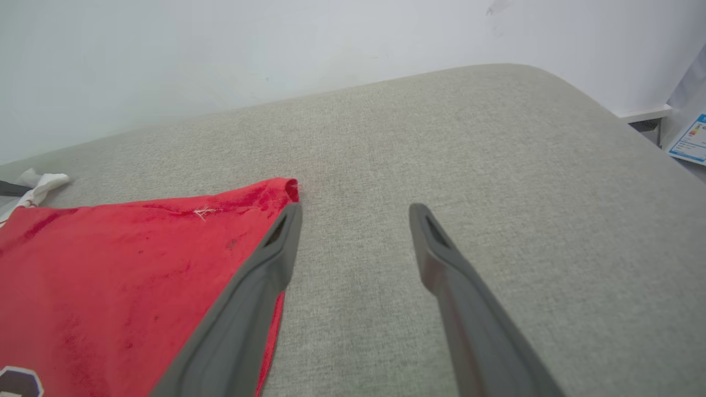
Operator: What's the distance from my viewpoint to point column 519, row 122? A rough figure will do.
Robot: 26 cm
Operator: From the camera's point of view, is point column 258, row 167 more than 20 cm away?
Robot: Yes
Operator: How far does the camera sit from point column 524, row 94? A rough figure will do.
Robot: 29 cm
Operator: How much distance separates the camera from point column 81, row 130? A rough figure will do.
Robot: 56 cm
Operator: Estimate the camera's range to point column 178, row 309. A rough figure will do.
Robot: 17 cm
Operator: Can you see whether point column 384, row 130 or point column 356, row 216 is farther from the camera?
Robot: Point column 384, row 130
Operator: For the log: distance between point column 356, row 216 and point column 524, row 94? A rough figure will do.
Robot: 25 cm
